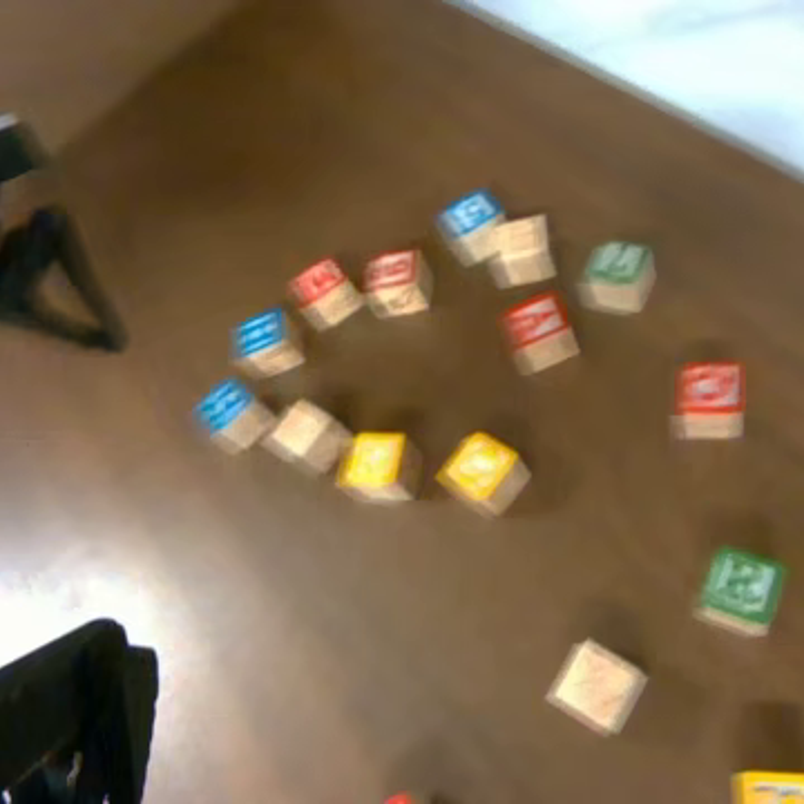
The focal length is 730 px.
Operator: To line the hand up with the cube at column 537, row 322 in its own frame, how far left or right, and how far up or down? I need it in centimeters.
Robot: Right 2.6 cm and down 6.8 cm
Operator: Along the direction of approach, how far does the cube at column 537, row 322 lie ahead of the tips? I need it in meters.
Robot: 0.345 m
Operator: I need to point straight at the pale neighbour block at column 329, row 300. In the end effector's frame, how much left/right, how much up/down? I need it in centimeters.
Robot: Left 11.4 cm and down 7.4 cm
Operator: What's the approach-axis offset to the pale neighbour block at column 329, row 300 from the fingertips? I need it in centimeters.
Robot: 41.2 cm
